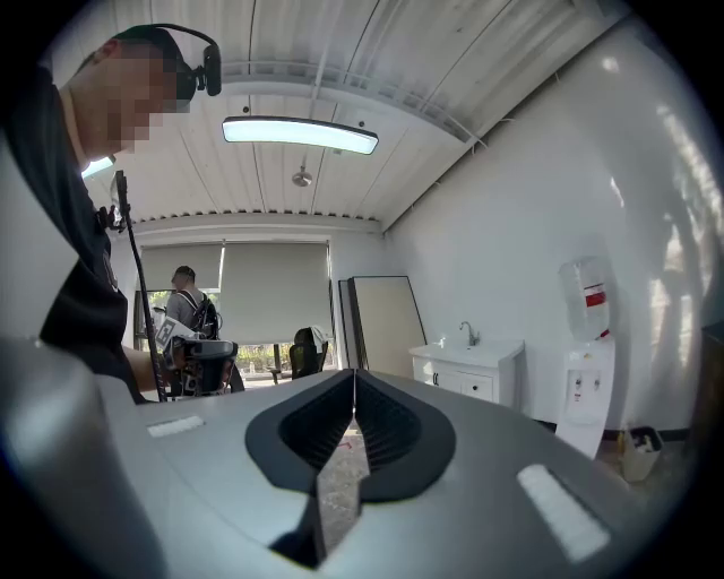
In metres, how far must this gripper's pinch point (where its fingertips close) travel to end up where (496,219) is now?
1.929

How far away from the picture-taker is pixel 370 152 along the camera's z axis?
1281 millimetres

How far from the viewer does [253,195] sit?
2002mm

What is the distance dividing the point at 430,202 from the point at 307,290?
2282mm

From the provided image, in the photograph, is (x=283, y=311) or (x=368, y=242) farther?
(x=368, y=242)

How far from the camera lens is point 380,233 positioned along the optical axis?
3.203 m

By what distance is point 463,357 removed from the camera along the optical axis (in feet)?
3.999

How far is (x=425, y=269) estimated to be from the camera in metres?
2.308

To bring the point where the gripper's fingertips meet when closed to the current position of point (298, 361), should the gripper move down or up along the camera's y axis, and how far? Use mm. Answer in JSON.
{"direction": "down", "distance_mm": 731}

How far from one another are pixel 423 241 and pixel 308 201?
180.9cm

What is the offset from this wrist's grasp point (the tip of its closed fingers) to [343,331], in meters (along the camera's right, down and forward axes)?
(-0.229, 0.640, 2.350)

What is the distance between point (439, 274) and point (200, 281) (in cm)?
352.9

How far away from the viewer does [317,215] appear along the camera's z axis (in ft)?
8.995

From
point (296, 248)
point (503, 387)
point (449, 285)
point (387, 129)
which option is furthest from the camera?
point (296, 248)

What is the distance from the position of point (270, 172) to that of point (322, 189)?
0.724 meters

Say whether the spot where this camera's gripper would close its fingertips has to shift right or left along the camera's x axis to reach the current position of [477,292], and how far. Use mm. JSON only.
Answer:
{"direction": "right", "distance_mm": 1243}

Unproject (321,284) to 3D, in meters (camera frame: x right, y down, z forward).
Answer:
(-0.632, -0.008, 2.835)

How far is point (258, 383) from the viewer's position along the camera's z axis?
2002mm

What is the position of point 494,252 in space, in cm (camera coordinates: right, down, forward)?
(130.8, -31.0, 138.5)

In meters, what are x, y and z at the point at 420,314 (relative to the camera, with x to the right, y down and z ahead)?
(0.900, 0.446, 2.429)

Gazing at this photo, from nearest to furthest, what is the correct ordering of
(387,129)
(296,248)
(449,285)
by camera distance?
(387,129) → (449,285) → (296,248)

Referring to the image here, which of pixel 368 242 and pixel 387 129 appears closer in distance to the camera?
pixel 387 129

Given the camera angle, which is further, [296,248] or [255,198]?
[296,248]

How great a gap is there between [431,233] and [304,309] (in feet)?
7.206

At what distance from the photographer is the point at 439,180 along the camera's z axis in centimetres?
194.1

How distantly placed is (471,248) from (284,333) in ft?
8.958

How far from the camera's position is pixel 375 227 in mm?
3123
